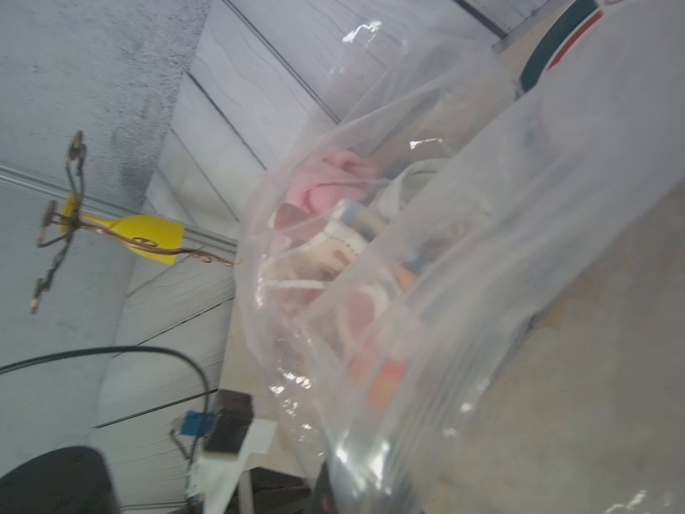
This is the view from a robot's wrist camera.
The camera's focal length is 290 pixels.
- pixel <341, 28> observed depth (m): 0.344
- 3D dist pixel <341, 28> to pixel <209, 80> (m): 0.207
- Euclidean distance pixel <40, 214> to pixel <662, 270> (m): 0.910
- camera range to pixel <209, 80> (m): 0.432
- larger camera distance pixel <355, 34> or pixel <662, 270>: pixel <355, 34>
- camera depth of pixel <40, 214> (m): 0.613
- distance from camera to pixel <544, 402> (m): 0.193
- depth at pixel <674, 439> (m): 0.142
